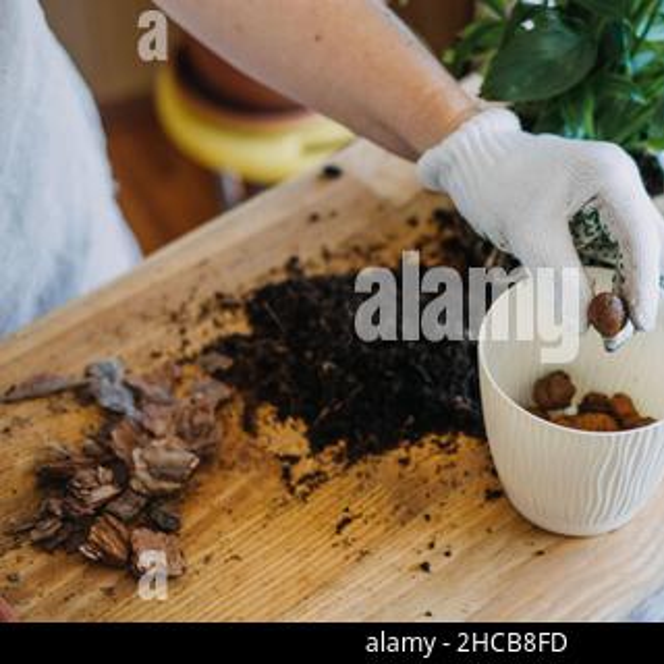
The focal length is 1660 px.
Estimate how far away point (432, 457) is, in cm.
108.5
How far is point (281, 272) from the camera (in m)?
1.197
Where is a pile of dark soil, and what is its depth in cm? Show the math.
Position in the image: (347, 370)
Edges: (220, 339), (480, 416)
Span in pixels = sqrt((480 - 220)^2 + (416 - 339)^2) = 271 px
Actual span: about 18.2 cm
Distance from the camera = focal length * actual span / span in pixels = 1660 * 18.2 / 271 = 111.5 cm
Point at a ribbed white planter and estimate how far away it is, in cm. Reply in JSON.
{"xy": [582, 457], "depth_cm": 97.2}
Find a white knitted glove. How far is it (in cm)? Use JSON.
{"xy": [548, 202], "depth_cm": 103.2}
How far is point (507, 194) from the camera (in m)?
1.055
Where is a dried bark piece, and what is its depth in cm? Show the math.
Position in the image: (162, 467)
Edges: (131, 482), (191, 453)
Span in pixels = sqrt((191 - 131)^2 + (482 - 453)^2) = 67 px
Actual span: about 4.3 cm
Distance from the camera = focal length * actual span / span in pixels = 1660 * 4.3 / 67 = 106.5 cm
